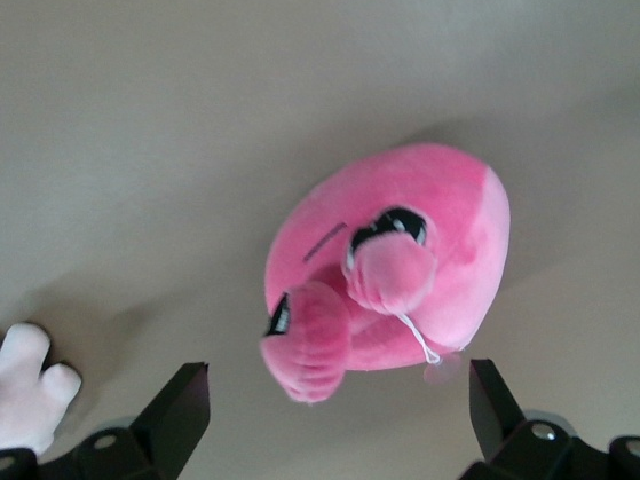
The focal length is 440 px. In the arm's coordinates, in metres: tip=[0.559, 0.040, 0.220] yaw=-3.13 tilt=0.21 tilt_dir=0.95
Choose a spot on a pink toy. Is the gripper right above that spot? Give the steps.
Pink toy: pixel (385, 262)
Spot straight below the gripper: (357, 307)
Gap right in the picture ≈ 0.014 m
Gap up in the picture ≈ 0.025 m
Picture right, in the arm's axes = (cos(yaw), sin(yaw)) = (cos(-3.13), sin(-3.13)) = (-1.000, -0.012)
Picture up, in the arm's axes = (-sin(yaw), cos(yaw)) = (0.012, -1.000)
Move = gap right × picture right + gap up × picture up = 0.014 × (-1.000, -0.012) + 0.025 × (0.012, -1.000) = (-0.014, -0.025) m
New position = tip + move = (0.559, 0.040) + (-0.014, -0.025) = (0.545, 0.015) m
Distance to move = √((-0.014)² + (-0.025)²) = 0.029 m
Lined up (within 0.02 m)? 0.029 ≥ 0.02, so no
